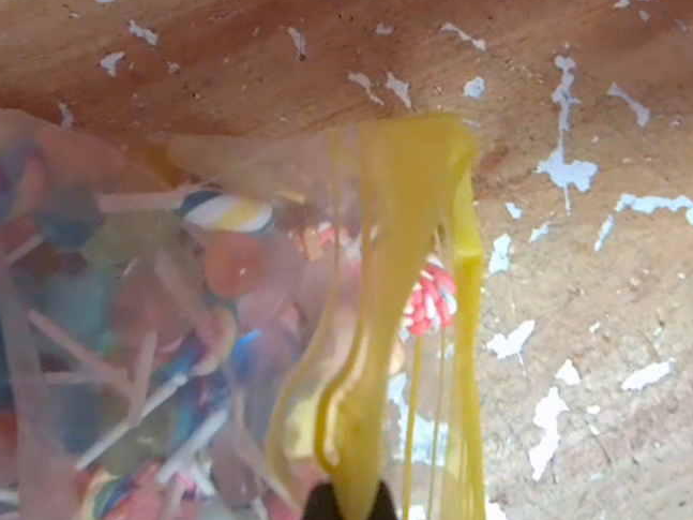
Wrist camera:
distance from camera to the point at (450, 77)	198 mm
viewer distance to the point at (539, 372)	209 mm
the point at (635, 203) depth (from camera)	209 mm
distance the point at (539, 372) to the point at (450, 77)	80 mm
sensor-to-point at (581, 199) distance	207 mm
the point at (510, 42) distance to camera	199 mm
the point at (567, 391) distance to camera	211 mm
